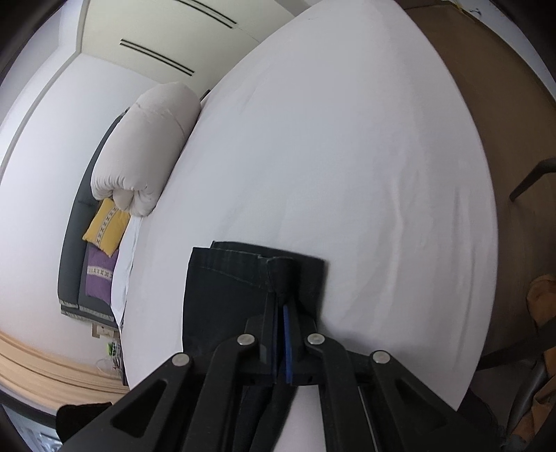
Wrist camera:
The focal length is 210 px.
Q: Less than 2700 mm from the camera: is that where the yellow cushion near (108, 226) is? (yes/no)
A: yes
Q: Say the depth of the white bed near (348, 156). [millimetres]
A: 155
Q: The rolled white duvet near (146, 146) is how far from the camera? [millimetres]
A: 652
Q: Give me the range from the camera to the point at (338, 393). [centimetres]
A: 5.1
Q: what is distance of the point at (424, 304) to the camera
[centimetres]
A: 8.9
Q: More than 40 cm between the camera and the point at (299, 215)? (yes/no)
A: no
